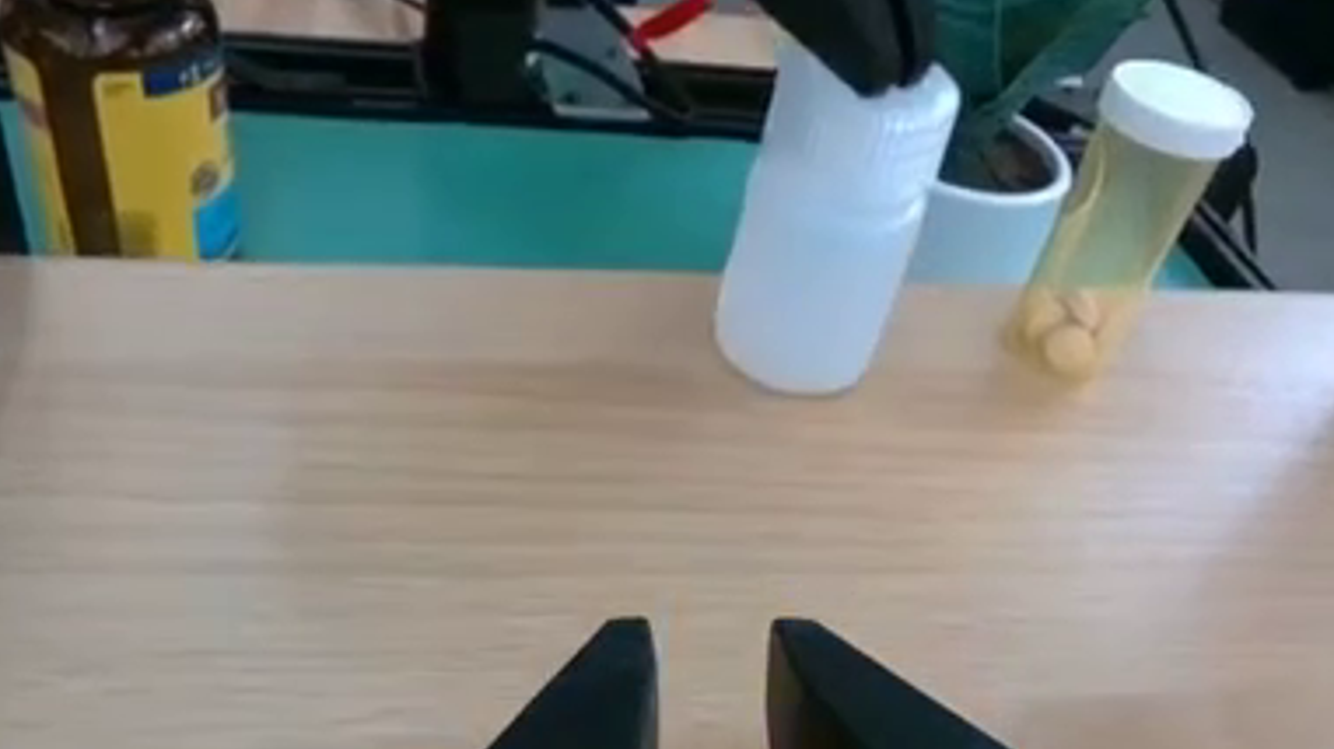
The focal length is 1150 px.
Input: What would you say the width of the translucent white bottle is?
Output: I'd put it at 33 millimetres.
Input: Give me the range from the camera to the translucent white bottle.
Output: Its depth is about 208 millimetres.
